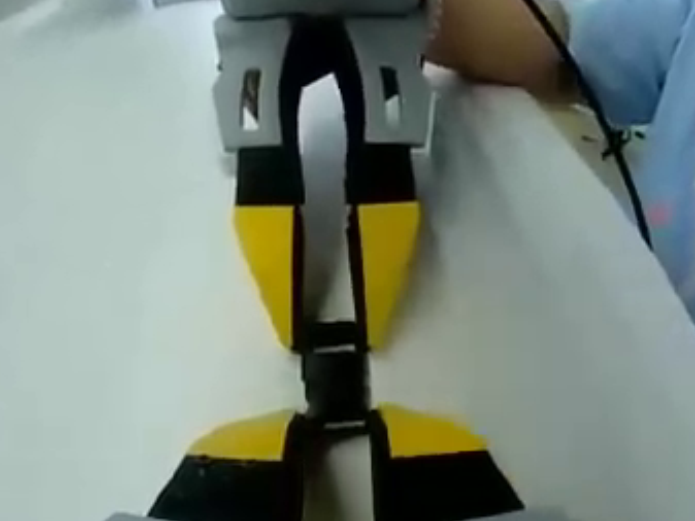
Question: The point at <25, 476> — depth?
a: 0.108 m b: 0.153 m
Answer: a

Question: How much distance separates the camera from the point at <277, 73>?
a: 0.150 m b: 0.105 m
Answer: a

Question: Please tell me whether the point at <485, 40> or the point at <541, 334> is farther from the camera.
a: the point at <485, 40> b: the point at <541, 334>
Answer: a

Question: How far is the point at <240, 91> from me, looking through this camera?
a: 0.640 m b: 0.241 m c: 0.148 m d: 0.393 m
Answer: c

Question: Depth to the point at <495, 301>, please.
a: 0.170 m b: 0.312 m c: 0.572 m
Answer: a

